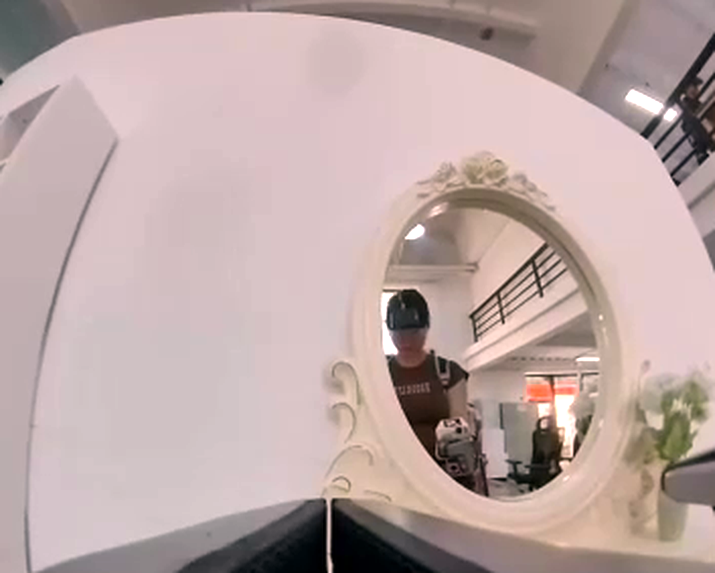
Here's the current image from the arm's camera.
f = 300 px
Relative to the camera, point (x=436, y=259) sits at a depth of 59.8 cm.
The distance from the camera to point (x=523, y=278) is 60.5 cm.
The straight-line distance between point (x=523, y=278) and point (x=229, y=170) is 70.3 cm.
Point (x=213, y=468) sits 40.9 cm from the camera.
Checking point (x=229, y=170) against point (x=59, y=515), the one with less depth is point (x=59, y=515).
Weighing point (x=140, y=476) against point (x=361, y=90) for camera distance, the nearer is point (x=140, y=476).
